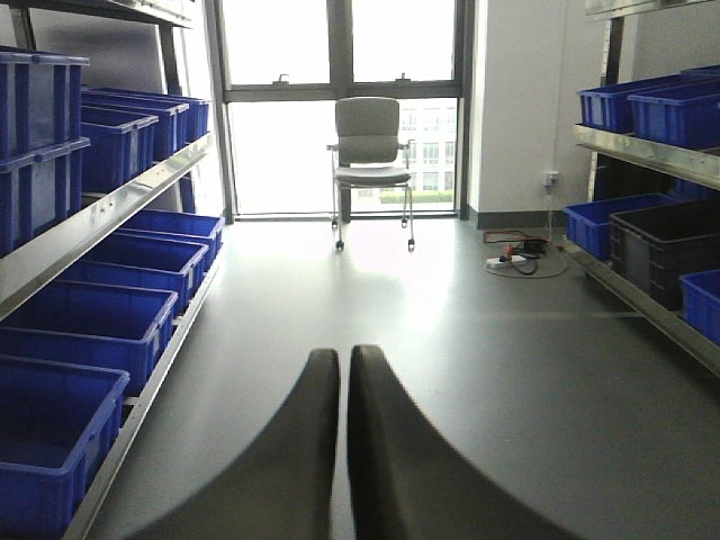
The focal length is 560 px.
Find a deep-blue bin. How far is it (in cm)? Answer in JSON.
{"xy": [38, 81], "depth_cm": 91.1}
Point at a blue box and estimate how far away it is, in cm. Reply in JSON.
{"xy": [41, 180], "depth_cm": 95.9}
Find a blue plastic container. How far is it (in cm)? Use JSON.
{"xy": [61, 410], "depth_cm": 128.8}
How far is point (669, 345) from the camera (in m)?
2.051
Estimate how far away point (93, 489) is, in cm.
114.2
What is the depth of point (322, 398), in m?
0.093
